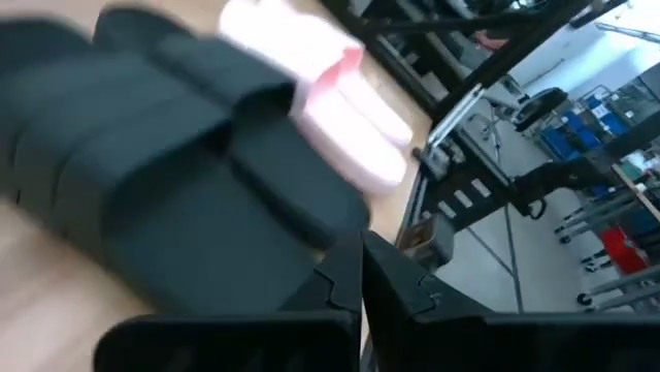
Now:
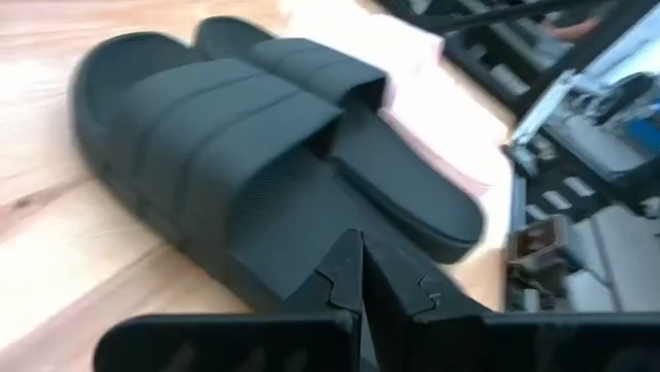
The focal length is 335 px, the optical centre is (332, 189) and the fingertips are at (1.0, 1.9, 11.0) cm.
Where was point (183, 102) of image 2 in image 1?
[63, 100]
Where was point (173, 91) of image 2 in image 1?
[55, 87]
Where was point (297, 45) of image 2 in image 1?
[201, 46]
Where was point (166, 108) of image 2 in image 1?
[43, 105]
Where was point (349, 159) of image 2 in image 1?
[246, 158]
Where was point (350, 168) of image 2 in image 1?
[246, 166]
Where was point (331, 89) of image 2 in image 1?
[230, 93]
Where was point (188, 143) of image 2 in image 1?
[64, 141]
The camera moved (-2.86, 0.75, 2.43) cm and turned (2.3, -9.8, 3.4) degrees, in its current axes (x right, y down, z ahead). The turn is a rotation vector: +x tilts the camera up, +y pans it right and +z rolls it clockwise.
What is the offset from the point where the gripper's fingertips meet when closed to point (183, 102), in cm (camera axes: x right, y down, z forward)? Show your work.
Match in image 1: (63, 100)
Lens distortion: small
Corrected for the turn = (63, 100) rotated by (-2.3, 9.8, -3.4) degrees = (145, 136)
Disparity in x = 145 - 183 = -38 px
Pixels from centre = 145 - 332 = -187 px
Depth = (focal length * move right - pixels from centre * move ahead) / disparity = (335 * (-2.86) - (-187) * 2.43) / (-38) = (-958.1 - (-454.41)) / (-38) = -503.69 / (-38) = 13.3 cm
Right of the camera = (x - centre x) * depth / focal length = (183 - 332) * 13.3 / 335 = -5.9 cm
Down from the camera = (y - centre y) * depth / focal length = (102 - 189) * 13.3 / 335 = -3.5 cm
Offset = (right, down, depth) - fingertips = (-5.9, -3.5, 13.3) - (1.0, 1.9, 11.0) = (-6.9, -5.4, 2.3) cm
Between the fingers? no
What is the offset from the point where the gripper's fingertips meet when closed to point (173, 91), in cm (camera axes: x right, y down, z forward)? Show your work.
Match in image 1: (55, 87)
Lens distortion: small, but the parallax is too slight for a reliable depth
Depth by eye ~ 14.2 cm
Right of the camera = (x - centre x) * depth / focal length = (173 - 332) * 14.2 / 335 = -6.7 cm
Down from the camera = (y - centre y) * depth / focal length = (91 - 189) * 14.2 / 335 = -4.2 cm
Offset = (right, down, depth) - fingertips = (-6.7, -4.2, 14.2) - (1.0, 1.9, 11.0) = (-7.7, -6.1, 3.2) cm
Between the fingers? no
